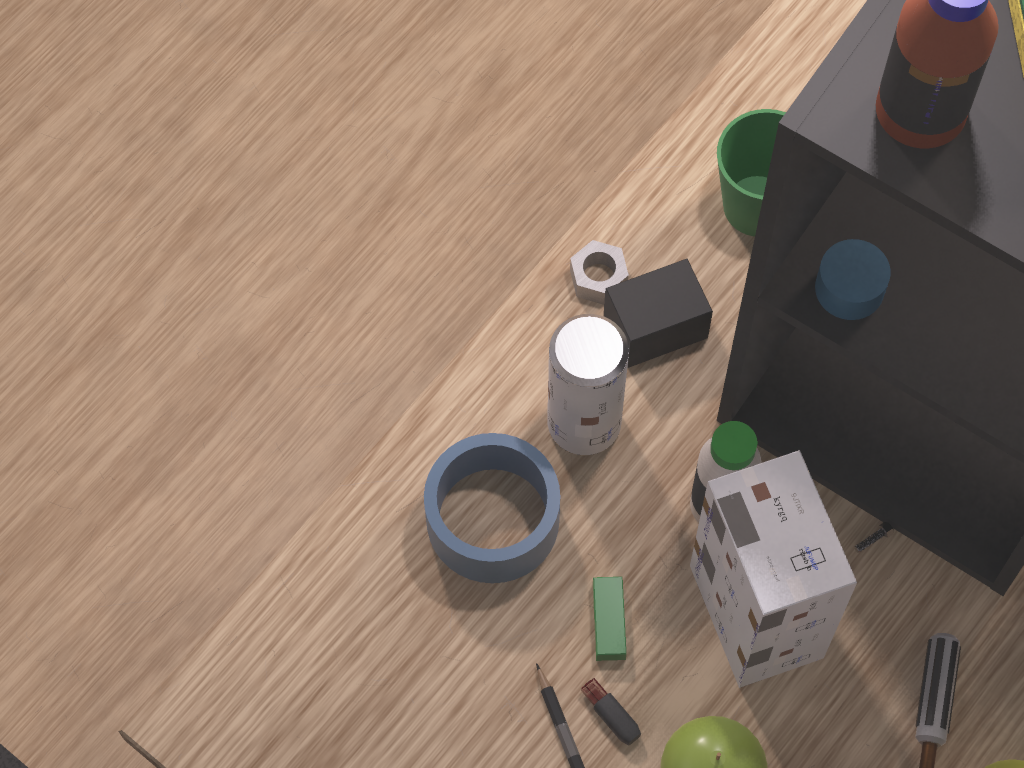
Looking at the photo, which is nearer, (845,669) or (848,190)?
(848,190)

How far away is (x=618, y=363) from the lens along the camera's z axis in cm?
147.4

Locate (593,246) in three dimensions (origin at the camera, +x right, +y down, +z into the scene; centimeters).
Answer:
(6.0, -10.1, 163.5)

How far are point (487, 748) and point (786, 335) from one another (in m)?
0.364

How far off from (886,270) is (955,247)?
0.062m

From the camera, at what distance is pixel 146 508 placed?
2445 mm

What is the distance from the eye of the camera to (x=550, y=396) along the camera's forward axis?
5.032 ft

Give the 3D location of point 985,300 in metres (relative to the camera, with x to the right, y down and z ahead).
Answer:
(0.296, -0.052, 1.396)

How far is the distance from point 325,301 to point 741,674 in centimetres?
114.1

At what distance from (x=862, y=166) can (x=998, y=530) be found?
449mm

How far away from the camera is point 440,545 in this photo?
1.531m

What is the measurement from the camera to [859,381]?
5.257ft

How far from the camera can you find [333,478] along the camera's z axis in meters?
2.458

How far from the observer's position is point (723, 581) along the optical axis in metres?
1.458

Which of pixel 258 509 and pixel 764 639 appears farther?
pixel 258 509

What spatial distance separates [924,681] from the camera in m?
1.511

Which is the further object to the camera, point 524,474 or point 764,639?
point 524,474

